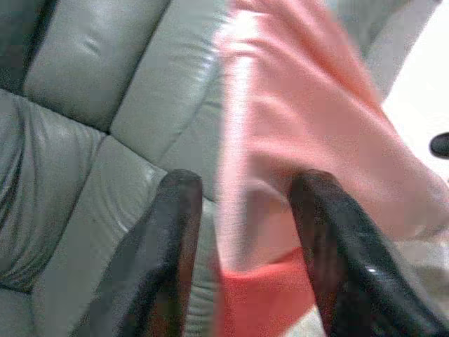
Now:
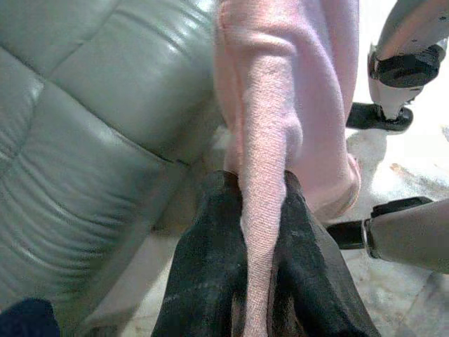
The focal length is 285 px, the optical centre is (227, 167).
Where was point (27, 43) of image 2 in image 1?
[142, 140]
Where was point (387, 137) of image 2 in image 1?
out of view
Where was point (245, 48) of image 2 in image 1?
moved
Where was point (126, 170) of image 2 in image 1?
hidden
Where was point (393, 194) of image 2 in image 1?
out of view
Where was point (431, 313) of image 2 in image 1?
out of view
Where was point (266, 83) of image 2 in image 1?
moved
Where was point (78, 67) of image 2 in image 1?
[180, 152]
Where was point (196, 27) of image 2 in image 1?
hidden
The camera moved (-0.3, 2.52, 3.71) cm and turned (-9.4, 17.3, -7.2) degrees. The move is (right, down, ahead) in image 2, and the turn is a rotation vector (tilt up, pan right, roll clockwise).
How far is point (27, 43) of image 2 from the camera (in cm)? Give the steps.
Match in image 1: (142, 140)
Lens distortion: small
Corrected for the turn = (142, 140) rotated by (9.4, -17.3, 7.2) degrees = (39, 64)
Shift in y = 64 - 43 = 21 px
Pixels from centre = 64 - 167 = -103 px
Depth = (focal length * move down - pixels from centre * move ahead) / shift = (285 * 2.52 - (-103) * 3.71) / 21 = (718.2 - (-382.13)) / 21 = 1100.33 / 21 = 52.4 cm
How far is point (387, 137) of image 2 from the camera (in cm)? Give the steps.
Match in image 1: out of view, so can't triangulate
Estimated depth ≈ 71.2 cm
